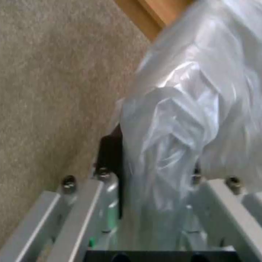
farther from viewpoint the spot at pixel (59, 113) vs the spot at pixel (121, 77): the spot at pixel (121, 77)
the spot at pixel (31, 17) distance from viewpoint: 0.340 m
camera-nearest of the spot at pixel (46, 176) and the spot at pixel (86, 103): the spot at pixel (46, 176)
